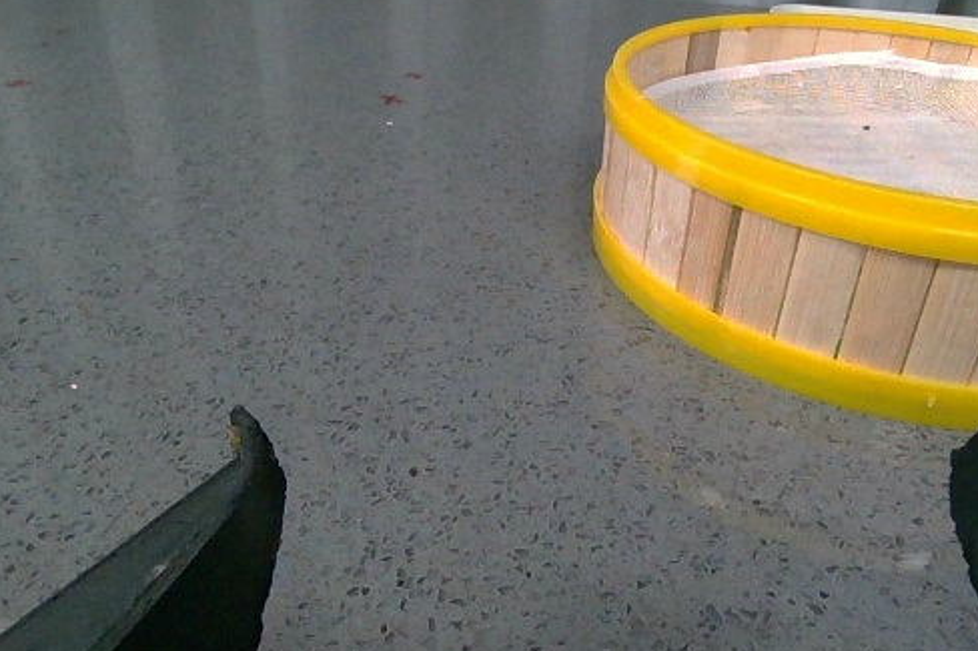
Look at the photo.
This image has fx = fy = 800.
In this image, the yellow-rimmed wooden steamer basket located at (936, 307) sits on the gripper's right.
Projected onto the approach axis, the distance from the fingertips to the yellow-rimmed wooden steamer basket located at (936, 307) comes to 4 inches.
